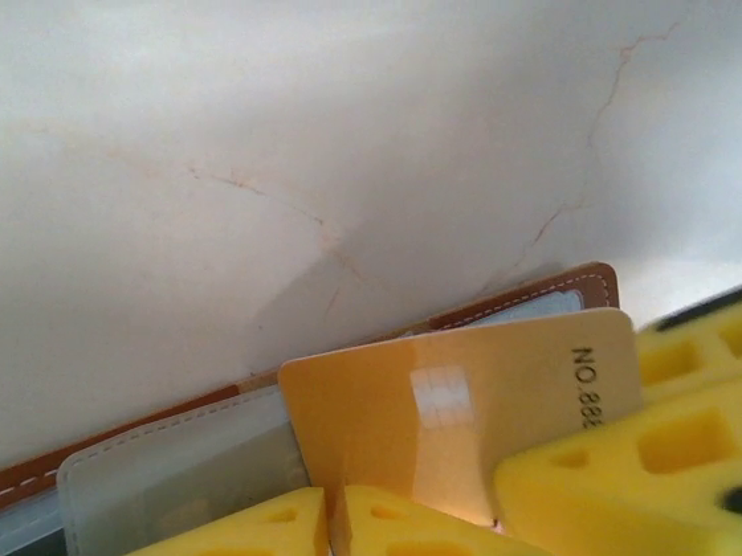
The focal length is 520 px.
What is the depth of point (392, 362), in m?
0.083
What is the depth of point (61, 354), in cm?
7.9
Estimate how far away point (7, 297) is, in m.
0.075
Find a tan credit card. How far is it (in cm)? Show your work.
Position in the image: (416, 416)
Edge pixels: (302, 453), (640, 399)
Size in the image = √((640 - 302)² + (453 - 399)²) = 342 px
Actual size ≈ 5.4 cm
Distance = focal length × actual size / size in the image = 520 × 5.4 / 342 = 8.2 cm
